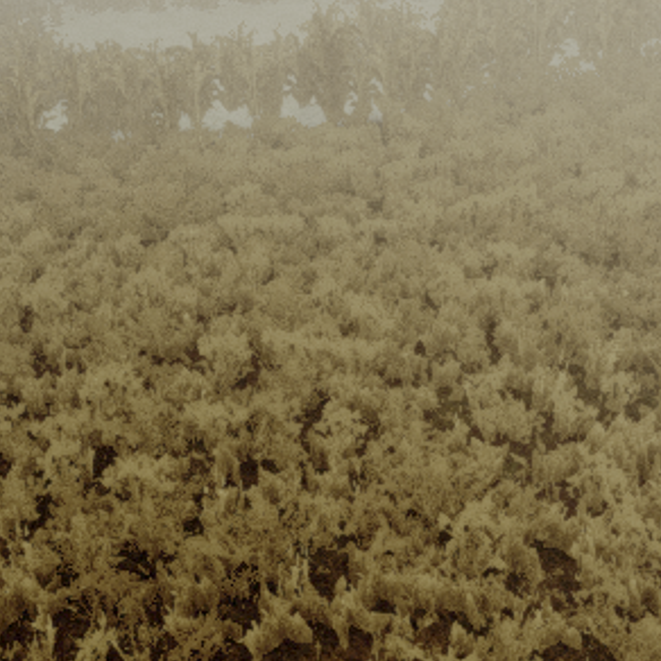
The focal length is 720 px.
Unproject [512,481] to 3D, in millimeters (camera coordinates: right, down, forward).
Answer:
(1288, 1075, 6099)

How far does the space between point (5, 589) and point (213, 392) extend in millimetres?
2517

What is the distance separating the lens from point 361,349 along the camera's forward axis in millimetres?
7427

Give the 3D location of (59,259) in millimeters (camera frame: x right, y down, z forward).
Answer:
(-3708, -963, 9393)

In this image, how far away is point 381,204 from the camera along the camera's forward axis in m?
11.0

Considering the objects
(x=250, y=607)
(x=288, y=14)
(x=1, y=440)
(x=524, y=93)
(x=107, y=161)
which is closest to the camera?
(x=250, y=607)

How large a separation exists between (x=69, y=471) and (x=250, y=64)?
396 inches

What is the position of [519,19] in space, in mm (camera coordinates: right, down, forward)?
(3852, -6562, 15450)

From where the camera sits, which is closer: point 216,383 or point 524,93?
point 216,383

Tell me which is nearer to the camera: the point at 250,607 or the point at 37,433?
the point at 250,607

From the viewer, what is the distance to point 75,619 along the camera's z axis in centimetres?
558

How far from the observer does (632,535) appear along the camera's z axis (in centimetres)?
587

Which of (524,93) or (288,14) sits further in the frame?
(288,14)

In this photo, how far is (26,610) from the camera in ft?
18.4

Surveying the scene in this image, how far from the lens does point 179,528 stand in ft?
19.1

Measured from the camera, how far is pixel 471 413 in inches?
291

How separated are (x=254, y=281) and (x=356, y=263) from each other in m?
1.25

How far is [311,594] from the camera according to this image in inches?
215

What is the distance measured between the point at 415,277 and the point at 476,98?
6.19m

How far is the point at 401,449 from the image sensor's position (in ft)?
21.6

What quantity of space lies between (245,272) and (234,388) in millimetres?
1765

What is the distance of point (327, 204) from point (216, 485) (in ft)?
16.7

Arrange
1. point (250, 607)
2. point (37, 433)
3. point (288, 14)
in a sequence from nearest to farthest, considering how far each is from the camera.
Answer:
point (250, 607) < point (37, 433) < point (288, 14)
